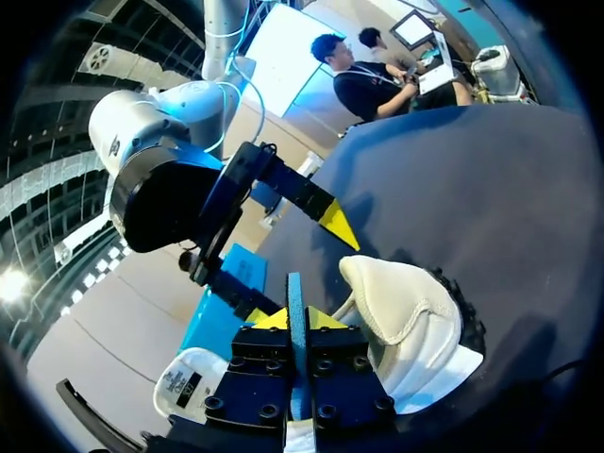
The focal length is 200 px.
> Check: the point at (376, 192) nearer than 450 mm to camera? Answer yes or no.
Yes.
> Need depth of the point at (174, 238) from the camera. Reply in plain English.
The z-distance from the camera to the point at (174, 238) is 127 mm.
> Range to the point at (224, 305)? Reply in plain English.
As far as I can tell, the point at (224, 305) is 420 mm from the camera.
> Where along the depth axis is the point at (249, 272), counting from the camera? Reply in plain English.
In this image, the depth of the point at (249, 272) is roughly 597 mm.
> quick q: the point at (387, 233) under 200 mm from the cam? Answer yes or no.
No.
